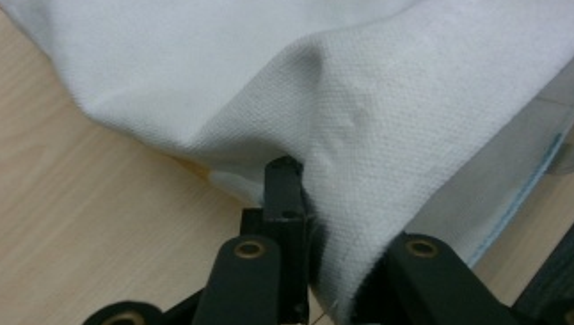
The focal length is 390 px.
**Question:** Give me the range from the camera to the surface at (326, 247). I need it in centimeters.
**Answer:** Approximately 8.4 centimeters.

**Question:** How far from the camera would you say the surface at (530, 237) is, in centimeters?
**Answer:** Approximately 19.5 centimeters.

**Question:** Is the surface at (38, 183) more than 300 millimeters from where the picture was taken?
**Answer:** No.

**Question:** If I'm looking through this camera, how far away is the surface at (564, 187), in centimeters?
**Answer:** Approximately 20.2 centimeters.

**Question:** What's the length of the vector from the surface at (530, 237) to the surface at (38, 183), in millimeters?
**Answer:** Approximately 267 millimeters.

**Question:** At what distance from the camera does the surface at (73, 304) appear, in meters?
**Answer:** Approximately 0.193 meters.

